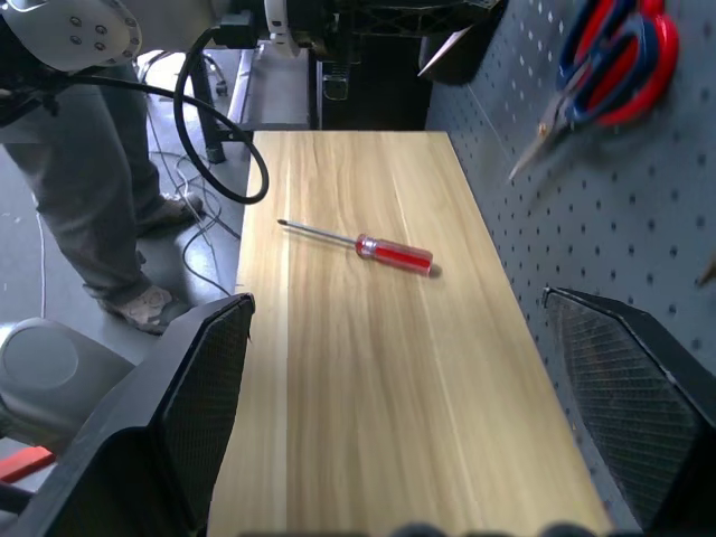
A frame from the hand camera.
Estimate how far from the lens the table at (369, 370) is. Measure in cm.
39.2 centimeters
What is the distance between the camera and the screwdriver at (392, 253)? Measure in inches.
18.8 inches
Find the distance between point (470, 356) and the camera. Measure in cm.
40.8 centimeters
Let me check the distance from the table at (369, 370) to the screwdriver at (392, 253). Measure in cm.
13.9 centimeters
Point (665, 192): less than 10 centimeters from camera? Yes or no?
No
